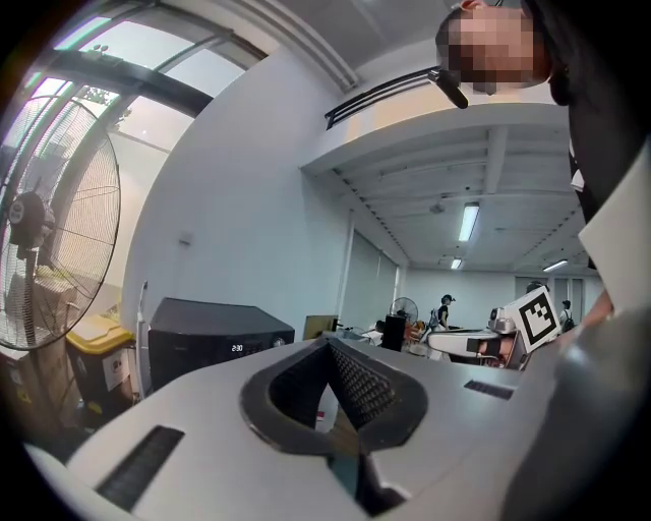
### Is the spot at (x=415, y=281) in front of the spot at (x=270, y=337), as seen from the camera?
(A) Yes
(B) No
(B) No

### camera to the spot at (x=259, y=309) longer than camera to the spot at (x=448, y=179)?
(A) No
(B) Yes
(A) No

### Kindly provide the distance between the spot at (x=259, y=309) and the spot at (x=281, y=216).
(A) 1.4 feet
(B) 4.7 feet
(C) 3.2 feet
(D) 2.1 feet
(C) 3.2 feet

### Checking: how far is the spot at (x=356, y=278) from my camera right now?
(A) 5.7 feet
(B) 10.4 feet
(B) 10.4 feet

